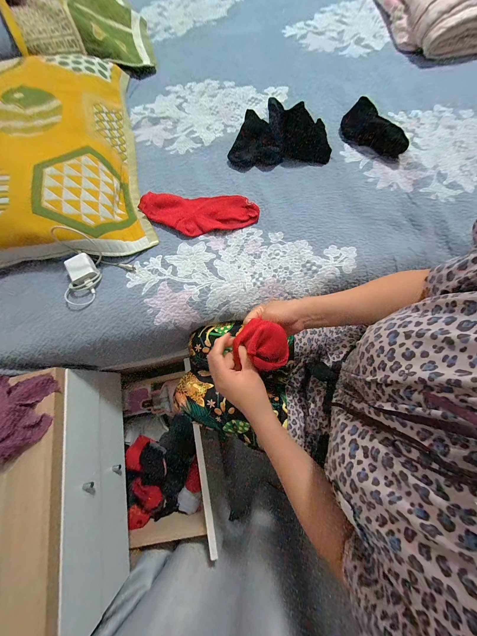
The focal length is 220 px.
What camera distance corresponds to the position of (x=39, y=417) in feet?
1.225

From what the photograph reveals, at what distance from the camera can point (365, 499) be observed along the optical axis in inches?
7.12

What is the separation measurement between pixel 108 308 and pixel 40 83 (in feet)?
1.602

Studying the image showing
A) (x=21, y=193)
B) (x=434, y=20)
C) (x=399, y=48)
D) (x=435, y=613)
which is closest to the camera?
(x=435, y=613)

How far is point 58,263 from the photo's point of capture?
43.5 centimetres

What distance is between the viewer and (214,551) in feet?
1.499

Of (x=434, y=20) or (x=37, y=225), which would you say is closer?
(x=37, y=225)

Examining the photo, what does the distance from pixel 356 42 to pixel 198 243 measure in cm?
67.2

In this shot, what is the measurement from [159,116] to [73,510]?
917 millimetres

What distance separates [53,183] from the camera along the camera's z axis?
1.341 ft

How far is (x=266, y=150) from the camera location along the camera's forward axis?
1.604 feet

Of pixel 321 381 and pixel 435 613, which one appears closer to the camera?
pixel 435 613

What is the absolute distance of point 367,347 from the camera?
238mm

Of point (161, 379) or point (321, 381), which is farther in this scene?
point (161, 379)

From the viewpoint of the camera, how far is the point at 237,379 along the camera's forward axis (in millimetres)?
297

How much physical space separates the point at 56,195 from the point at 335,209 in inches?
21.61

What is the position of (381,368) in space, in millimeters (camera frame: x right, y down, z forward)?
(138, 49, 209)

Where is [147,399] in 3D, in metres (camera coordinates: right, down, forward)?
(-0.267, 0.237, 0.633)

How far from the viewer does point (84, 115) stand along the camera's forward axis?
0.459 m

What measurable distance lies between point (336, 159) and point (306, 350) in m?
0.434

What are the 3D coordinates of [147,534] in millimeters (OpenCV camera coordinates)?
(-210, 498, 499)

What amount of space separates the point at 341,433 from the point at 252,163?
0.558 meters

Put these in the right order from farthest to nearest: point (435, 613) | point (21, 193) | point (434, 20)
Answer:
point (434, 20)
point (21, 193)
point (435, 613)
